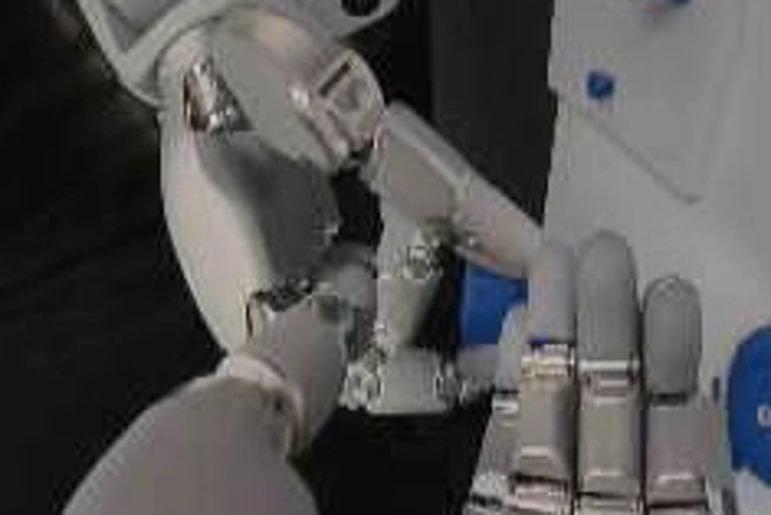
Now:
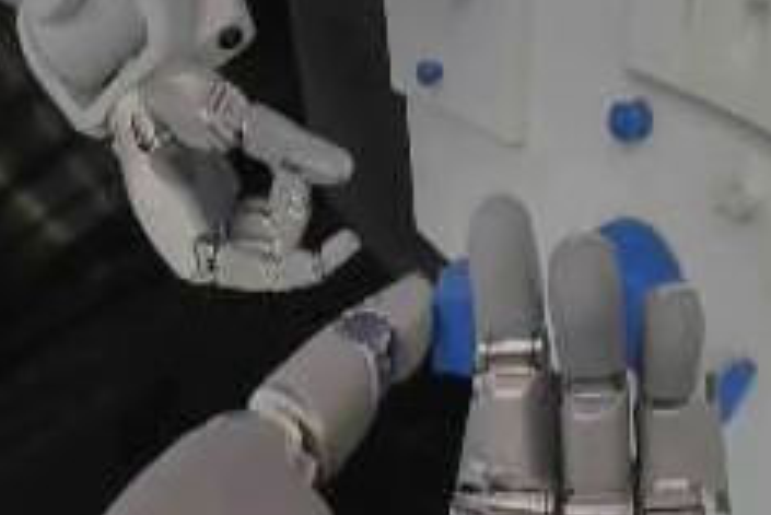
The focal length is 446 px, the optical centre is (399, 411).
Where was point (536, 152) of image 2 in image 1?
[708, 215]
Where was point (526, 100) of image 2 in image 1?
[710, 156]
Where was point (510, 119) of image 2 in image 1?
[688, 171]
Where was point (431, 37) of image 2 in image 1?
[608, 47]
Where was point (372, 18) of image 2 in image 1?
[534, 3]
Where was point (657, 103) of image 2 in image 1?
out of view
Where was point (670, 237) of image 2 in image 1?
out of view
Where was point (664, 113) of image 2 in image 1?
out of view
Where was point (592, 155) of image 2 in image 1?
out of view
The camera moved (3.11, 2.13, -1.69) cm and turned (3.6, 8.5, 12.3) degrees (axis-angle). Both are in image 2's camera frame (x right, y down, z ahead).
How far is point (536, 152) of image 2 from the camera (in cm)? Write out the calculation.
Same point in image 1: (708, 215)
Lens distortion: too large to triangulate
Depth ≈ 22.8 cm
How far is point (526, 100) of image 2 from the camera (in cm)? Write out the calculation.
Same point in image 1: (710, 156)
Lens distortion: too large to triangulate
Depth ≈ 21.5 cm
